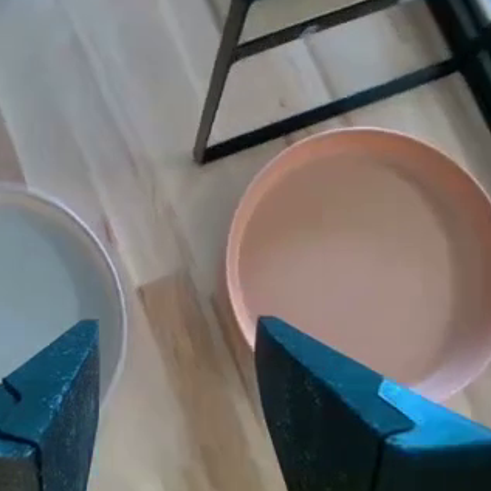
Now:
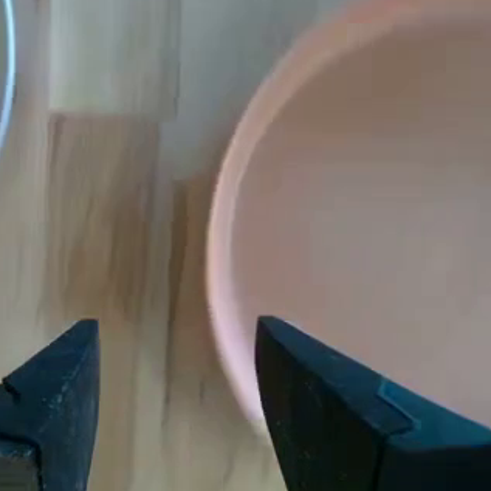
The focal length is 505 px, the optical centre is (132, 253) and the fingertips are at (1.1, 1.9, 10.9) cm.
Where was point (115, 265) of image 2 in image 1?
[196, 348]
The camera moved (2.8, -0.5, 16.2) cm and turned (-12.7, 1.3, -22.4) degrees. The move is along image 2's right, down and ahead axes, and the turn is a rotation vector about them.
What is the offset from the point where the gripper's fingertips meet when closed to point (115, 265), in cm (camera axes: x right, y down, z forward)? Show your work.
Same point in image 1: (196, 348)
Lens distortion: small
Corrected for the turn = (196, 348) rotated by (12.7, -1.3, 22.4) degrees = (165, 252)
Shift in x = 165 − 115 = 50 px
Pixels from centre = 165 − 132 = 33 px
Depth = (focal length × move right − pixels from centre × move ahead) ÷ shift = (505 × 2.8 − 33 × 16.2) ÷ 50 = (1414 − 534.6) ÷ 50 = 879.4 ÷ 50 = 17.6 cm
Right of the camera = (x − centre x) × depth ÷ focal length = (115 − 132) × 17.6 ÷ 505 = -0.6 cm
Down from the camera = (y − centre y) × depth ÷ focal length = (265 − 253) × 17.6 ÷ 505 = 0.4 cm
Offset = (right, down, depth) − fingertips = (-0.6, 0.4, 17.6) − (1.1, 1.9, 10.9) = (-1.7, -1.5, 6.7) cm
Between the fingers? no
